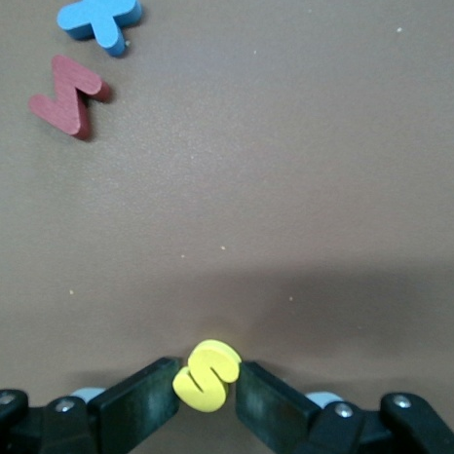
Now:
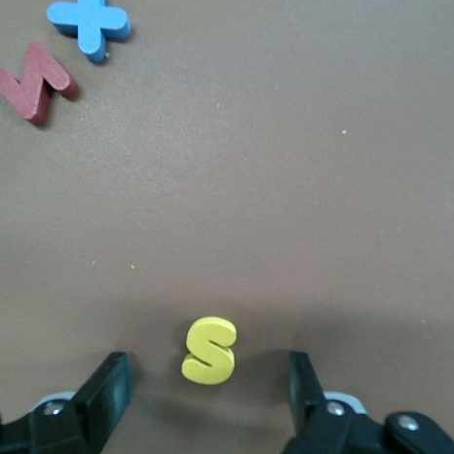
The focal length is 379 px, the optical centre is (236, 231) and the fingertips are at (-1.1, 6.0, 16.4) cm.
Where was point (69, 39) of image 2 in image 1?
[87, 42]
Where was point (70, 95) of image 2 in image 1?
[106, 97]
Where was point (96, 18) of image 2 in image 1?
[106, 7]
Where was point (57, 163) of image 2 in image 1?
[115, 169]
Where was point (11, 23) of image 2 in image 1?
[28, 49]
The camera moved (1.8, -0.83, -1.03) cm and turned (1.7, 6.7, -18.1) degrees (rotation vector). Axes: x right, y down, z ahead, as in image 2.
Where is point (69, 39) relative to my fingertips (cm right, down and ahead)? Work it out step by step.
Same point in image 1: (87, 42)
Lens distortion: small
With the camera's turn undone = (87, 42) rotated by (-1.7, -6.7, 18.1) degrees = (105, 3)
Parallax in x = 105 - 69 = 36 px
Pixels from centre = 105 - 236 = -131 px
Depth = (focal length * move right - pixels from centre * move ahead) / parallax = (379 * 1.8 - (-131) * (-1.03)) / 36 = (682.2 - 134.93) / 36 = 547.27 / 36 = 15.2 cm
Right of the camera = (x - centre x) * depth / focal length = (69 - 236) * 15.2 / 379 = -6.7 cm
Down from the camera = (y - centre y) * depth / focal length = (39 - 231) * 15.2 / 379 = -7.7 cm
Offset = (right, down, depth) - fingertips = (-6.7, -7.7, 15.2) - (-1.1, 6.0, 16.4) = (-5.6, -13.7, -1.2) cm
Would closing now pinch that exact spot? no
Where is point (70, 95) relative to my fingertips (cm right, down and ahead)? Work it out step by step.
Same point in image 1: (106, 97)
Lens distortion: small
With the camera's turn undone = (106, 97) rotated by (-1.7, -6.7, 18.1) degrees = (106, 63)
Parallax in x = 106 - 70 = 36 px
Pixels from centre = 106 - 236 = -130 px
Depth = (focal length * move right - pixels from centre * move ahead) / parallax = (379 * 1.8 - (-130) * (-1.03)) / 36 = (682.2 - 133.9) / 36 = 548.3 / 36 = 15.2 cm
Right of the camera = (x - centre x) * depth / focal length = (70 - 236) * 15.2 / 379 = -6.7 cm
Down from the camera = (y - centre y) * depth / focal length = (95 - 231) * 15.2 / 379 = -5.5 cm
Offset = (right, down, depth) - fingertips = (-6.7, -5.5, 15.2) - (-1.1, 6.0, 16.4) = (-5.6, -11.5, -1.2) cm
Would closing now pinch that exact spot? no
